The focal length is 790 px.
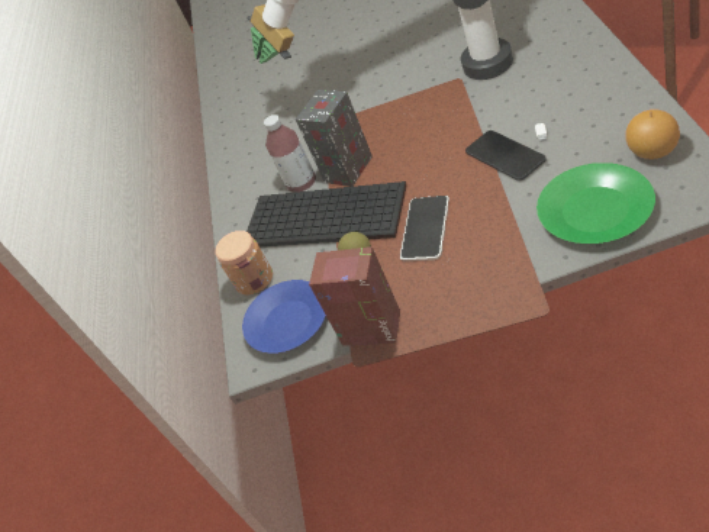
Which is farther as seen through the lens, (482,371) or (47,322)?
(47,322)

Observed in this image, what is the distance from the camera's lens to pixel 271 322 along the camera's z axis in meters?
1.329

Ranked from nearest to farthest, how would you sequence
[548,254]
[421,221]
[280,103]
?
[548,254] < [421,221] < [280,103]

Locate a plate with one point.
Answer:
(596, 203)

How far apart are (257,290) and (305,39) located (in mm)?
806

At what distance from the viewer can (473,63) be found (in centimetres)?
157.8

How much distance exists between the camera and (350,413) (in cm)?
201.3

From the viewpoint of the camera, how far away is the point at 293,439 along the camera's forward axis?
2.014 metres

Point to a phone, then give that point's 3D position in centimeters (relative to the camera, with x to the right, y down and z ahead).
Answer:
(505,155), at (26.8, -19.6, 140.9)

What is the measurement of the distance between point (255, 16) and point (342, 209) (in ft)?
1.389

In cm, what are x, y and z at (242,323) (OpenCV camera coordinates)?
(-18.9, 9.8, 132.6)

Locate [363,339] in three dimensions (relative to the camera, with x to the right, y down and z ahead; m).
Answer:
(0.013, 0.115, 1.228)

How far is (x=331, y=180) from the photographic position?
59.49 inches

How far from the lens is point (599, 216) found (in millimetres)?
1261

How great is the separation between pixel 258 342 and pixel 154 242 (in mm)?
366

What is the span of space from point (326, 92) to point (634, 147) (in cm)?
53.9

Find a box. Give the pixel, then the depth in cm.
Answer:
(334, 136), 141.3 cm

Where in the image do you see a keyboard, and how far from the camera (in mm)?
(328, 215), 1439 mm

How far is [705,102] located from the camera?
234.4cm

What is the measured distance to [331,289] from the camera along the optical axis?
44.90 inches

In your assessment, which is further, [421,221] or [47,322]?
[47,322]
